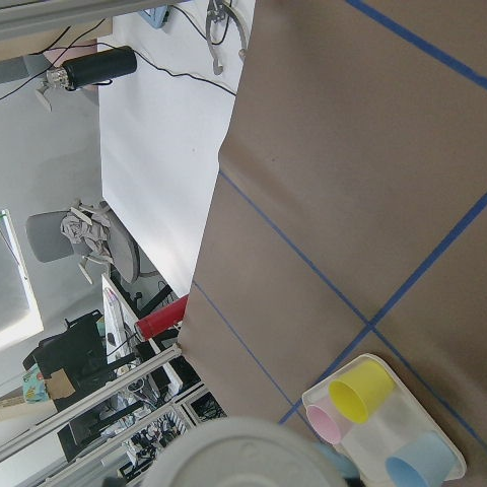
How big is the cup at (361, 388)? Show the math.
Real span ≈ 9.8 cm
Endpoints: (339, 411), (382, 367)
Span in pixels = √((382 − 339)² + (411 − 367)²) = 62 px
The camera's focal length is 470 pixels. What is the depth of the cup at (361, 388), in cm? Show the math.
Distance = focal length × real span ÷ span in pixels = 470 × 9.8 ÷ 62 = 74.3 cm
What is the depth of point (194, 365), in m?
1.493
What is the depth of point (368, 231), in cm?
66.8
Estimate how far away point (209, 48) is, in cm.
95.5
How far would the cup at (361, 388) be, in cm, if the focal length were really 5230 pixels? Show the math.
Distance = focal length × real span ÷ span in pixels = 5230 × 9.8 ÷ 62 = 826.7 cm
